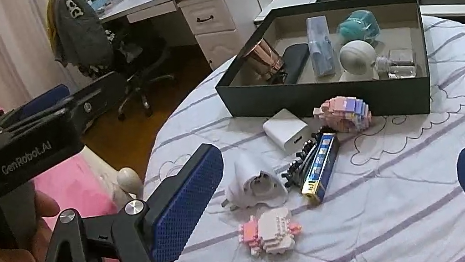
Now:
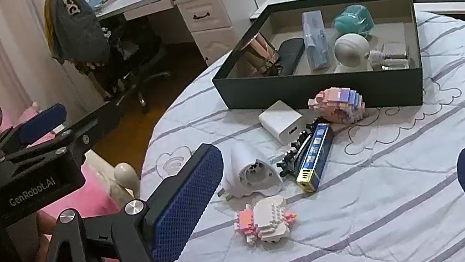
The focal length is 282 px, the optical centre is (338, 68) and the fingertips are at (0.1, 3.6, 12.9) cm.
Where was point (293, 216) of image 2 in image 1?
[299, 228]
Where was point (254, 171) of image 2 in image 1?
[258, 182]
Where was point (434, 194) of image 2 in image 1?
[441, 206]
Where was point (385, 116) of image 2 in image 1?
[392, 125]
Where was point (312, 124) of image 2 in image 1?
[317, 133]
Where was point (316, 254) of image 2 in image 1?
out of view
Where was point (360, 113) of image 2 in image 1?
[366, 123]
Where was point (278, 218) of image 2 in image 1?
[284, 230]
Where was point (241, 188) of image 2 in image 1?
[245, 199]
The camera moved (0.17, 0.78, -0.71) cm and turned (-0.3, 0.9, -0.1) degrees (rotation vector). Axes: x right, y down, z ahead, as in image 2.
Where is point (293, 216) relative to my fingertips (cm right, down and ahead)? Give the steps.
In image 1: (299, 228)
Lens distortion: too large to triangulate
Depth: about 23.5 cm
Right of the camera: about -4.1 cm
Down from the camera: about 13.8 cm
Offset = (right, down, depth) - fingertips = (-4.1, 13.8, 23.5) - (0.1, 3.6, 12.9) = (-4.2, 10.2, 10.6) cm
Would the fingertips close on that exact spot? no
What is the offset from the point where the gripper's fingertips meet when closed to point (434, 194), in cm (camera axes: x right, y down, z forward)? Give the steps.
In image 1: (441, 206)
Lens distortion: too large to triangulate
Depth: about 23.2 cm
Right of the camera: about 9.0 cm
Down from the camera: about 11.7 cm
Offset = (right, down, depth) - fingertips = (9.0, 11.7, 23.2) - (0.1, 3.6, 12.9) = (8.9, 8.1, 10.3) cm
Would the fingertips close on that exact spot? no
